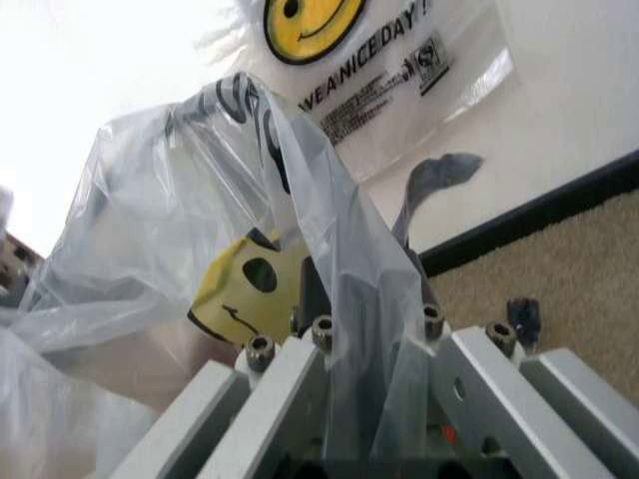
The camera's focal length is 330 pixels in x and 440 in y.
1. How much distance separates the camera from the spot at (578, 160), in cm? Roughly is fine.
44 cm
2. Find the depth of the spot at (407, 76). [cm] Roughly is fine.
38 cm
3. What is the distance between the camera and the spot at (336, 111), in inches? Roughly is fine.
17 in
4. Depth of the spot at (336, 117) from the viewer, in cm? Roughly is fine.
43 cm
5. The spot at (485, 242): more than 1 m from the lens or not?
no
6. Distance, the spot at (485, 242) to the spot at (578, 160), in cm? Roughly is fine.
15 cm
